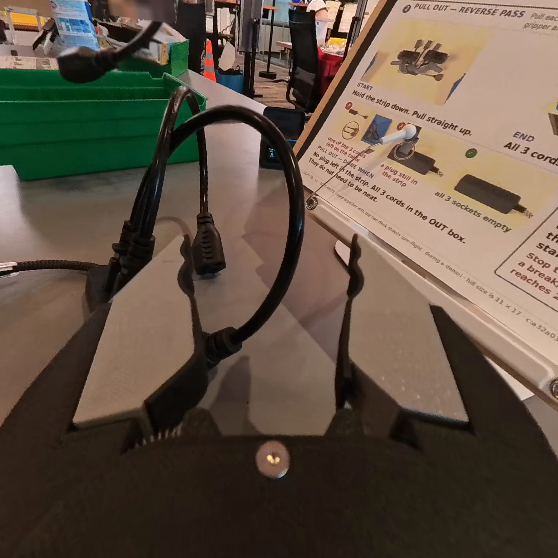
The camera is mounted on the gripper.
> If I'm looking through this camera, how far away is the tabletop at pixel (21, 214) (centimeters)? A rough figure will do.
33
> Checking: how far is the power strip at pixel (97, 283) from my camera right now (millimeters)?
226
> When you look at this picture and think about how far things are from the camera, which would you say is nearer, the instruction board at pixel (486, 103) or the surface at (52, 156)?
instruction board at pixel (486, 103)
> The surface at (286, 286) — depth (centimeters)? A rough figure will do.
15
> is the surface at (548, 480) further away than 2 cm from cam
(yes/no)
yes
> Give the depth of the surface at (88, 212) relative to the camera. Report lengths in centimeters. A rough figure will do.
35
